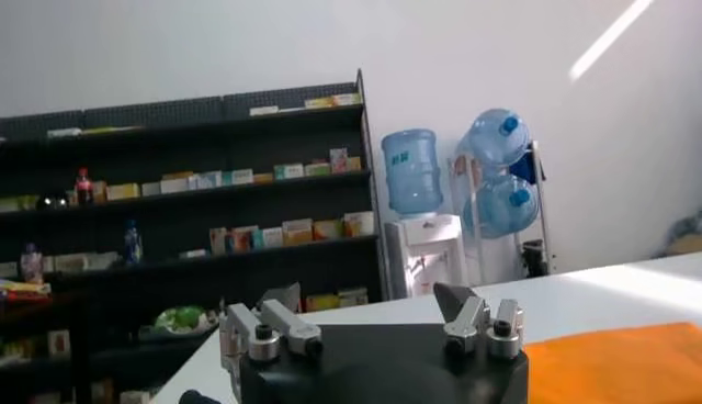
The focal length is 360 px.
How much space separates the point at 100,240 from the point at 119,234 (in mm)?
100

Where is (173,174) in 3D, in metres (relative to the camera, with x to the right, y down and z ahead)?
(-0.947, -0.164, 1.881)

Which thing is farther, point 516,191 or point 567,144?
point 567,144

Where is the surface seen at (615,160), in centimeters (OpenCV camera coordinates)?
(156.6, -26.6, 213.6)

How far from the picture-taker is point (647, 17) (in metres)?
2.13

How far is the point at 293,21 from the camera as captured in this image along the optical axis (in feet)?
6.46

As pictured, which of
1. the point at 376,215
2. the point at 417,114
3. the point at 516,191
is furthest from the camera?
the point at 417,114

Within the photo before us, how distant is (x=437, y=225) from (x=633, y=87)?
1608mm

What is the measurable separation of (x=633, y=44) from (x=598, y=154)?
2.264ft

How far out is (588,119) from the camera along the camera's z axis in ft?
6.95

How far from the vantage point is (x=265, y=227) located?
1.94 meters

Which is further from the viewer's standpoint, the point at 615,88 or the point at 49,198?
the point at 615,88

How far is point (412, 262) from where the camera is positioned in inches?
64.16

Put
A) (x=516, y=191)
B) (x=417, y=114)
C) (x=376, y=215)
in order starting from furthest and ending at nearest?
(x=417, y=114) > (x=376, y=215) > (x=516, y=191)

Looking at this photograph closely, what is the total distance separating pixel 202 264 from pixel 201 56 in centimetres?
110.9

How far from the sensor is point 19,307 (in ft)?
4.25

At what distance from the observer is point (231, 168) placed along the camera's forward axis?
6.278 feet

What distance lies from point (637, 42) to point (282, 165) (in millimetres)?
2224

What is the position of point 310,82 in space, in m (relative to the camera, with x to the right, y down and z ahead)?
(-0.238, -0.671, 1.977)

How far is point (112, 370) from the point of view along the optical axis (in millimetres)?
1802

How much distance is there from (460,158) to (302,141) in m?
0.83

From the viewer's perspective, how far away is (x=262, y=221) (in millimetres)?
1931
